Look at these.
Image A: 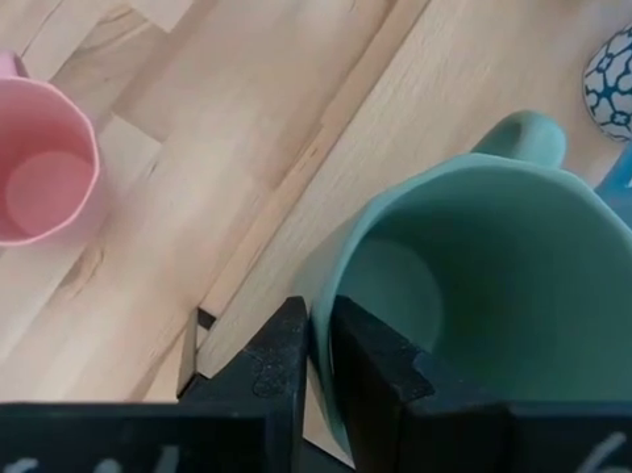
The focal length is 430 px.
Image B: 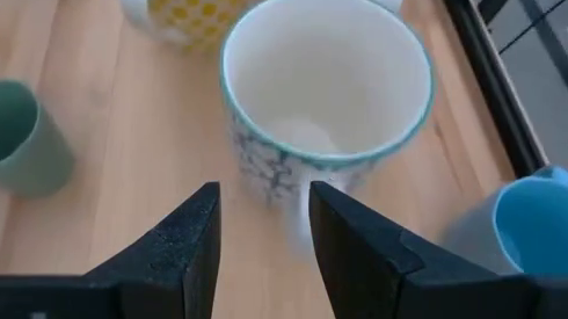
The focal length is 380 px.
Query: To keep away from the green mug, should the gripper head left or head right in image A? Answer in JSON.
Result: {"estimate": "left"}
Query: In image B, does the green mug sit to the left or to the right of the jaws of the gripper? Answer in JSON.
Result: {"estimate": "left"}
